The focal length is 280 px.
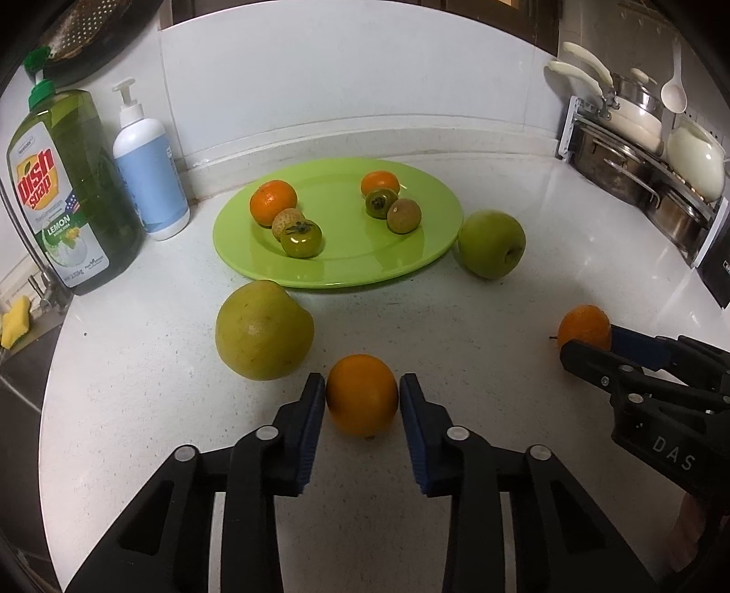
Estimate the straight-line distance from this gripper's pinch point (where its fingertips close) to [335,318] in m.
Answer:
0.05

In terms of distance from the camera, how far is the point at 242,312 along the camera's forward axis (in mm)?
117

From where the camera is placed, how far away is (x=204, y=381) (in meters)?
0.14

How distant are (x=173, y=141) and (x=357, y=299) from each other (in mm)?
309

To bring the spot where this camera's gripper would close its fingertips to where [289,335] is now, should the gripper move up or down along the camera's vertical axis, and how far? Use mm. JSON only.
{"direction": "up", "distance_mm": 23}

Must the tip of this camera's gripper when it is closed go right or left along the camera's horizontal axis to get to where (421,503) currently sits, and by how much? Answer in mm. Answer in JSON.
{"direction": "right", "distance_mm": 27}

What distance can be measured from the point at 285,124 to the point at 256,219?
0.17 meters

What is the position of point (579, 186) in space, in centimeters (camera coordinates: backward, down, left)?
(-35.7, -22.5, -39.6)

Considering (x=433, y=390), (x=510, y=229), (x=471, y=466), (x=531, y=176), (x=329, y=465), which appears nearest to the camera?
(x=471, y=466)

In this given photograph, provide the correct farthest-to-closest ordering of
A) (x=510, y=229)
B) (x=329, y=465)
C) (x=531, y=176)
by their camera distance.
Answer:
(x=531, y=176) > (x=510, y=229) > (x=329, y=465)

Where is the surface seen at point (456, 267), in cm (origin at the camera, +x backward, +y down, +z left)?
(-20.1, -3.2, -7.2)

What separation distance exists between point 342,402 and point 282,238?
0.13m

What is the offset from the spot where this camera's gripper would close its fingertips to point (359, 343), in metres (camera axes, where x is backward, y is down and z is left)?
(-0.029, -0.016, 0.001)

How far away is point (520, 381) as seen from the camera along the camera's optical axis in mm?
139

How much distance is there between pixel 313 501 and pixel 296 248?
154 mm

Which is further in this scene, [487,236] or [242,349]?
[487,236]

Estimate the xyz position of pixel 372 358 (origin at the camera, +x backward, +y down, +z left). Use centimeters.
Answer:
(-12.1, 2.1, -0.5)

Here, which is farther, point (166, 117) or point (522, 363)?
point (166, 117)

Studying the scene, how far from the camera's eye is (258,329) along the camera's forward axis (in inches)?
4.54

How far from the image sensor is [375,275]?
0.554 ft

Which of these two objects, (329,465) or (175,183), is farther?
(175,183)

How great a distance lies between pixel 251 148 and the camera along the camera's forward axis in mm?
293

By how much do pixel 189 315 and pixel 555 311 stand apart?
0.27m

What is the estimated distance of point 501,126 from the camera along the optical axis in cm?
38.8

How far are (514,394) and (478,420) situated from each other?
0.03 meters

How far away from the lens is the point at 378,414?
0.351 ft

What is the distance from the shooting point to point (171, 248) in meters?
0.23
